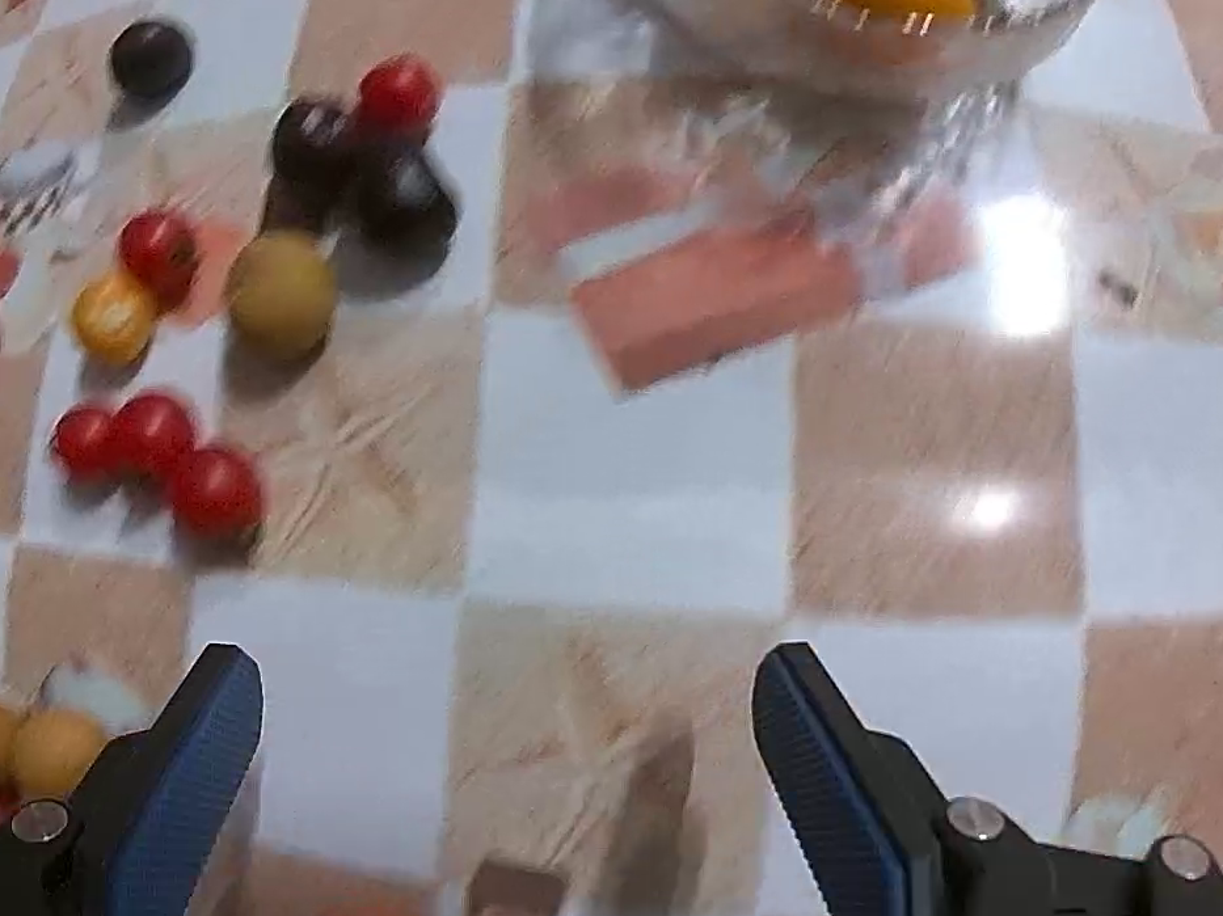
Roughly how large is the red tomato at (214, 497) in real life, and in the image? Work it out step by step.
Real span: about 2.0 cm
Edges: (214, 443), (214, 536)
Span in the image = 536 - 443 = 93 px
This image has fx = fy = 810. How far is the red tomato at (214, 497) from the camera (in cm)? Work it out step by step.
Distance from the camera = focal length * real span / span in the image = 810 * 2.0 / 93 = 17.4 cm
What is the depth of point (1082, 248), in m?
0.147
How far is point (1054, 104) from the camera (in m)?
0.155
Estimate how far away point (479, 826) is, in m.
0.153
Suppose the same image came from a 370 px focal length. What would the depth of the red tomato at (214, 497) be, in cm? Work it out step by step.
Distance from the camera = focal length * real span / span in the image = 370 * 2.0 / 93 = 8.0 cm
